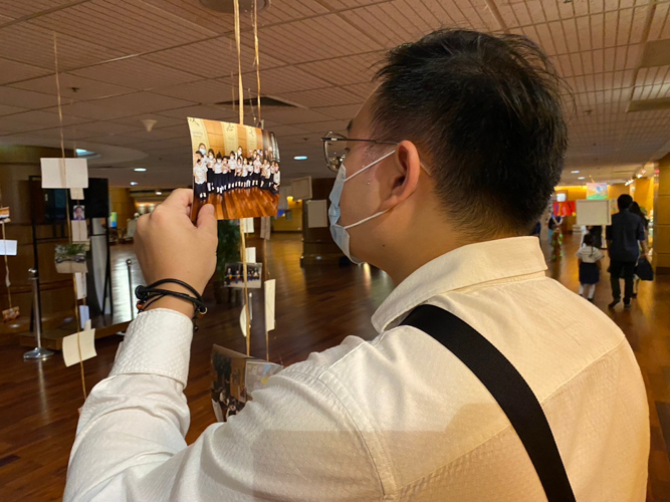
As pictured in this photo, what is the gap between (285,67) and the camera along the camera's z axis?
3180 mm

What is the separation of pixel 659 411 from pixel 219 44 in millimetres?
3918

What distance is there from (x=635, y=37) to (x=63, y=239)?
6.53 metres

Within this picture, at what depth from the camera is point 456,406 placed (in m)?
0.49

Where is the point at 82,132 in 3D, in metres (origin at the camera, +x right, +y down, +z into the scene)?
(-2.83, -1.33, 5.56)

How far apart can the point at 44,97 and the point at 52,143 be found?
2.78m

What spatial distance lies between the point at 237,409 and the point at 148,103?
3.64 m

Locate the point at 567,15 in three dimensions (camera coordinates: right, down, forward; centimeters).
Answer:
(112, -114, 240)

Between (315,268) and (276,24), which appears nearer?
(276,24)

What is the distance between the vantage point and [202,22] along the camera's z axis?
2354 mm

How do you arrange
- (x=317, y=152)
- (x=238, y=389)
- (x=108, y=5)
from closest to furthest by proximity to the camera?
(x=238, y=389) < (x=108, y=5) < (x=317, y=152)

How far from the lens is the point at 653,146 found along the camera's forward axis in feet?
26.5

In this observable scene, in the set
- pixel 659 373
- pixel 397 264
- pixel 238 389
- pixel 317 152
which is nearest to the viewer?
pixel 397 264

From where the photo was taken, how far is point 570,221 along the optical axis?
25.4 meters

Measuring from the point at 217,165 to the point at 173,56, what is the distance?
2.35 metres

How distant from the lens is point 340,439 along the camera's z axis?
48 cm

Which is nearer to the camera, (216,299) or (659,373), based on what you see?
(659,373)

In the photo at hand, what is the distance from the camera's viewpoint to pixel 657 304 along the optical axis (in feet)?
23.8

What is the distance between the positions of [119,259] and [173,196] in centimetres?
1594

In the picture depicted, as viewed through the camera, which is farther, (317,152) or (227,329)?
(317,152)

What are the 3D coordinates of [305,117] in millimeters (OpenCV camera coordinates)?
(-293, -1340, 4996)

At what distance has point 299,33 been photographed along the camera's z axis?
100 inches

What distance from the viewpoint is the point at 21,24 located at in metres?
2.30
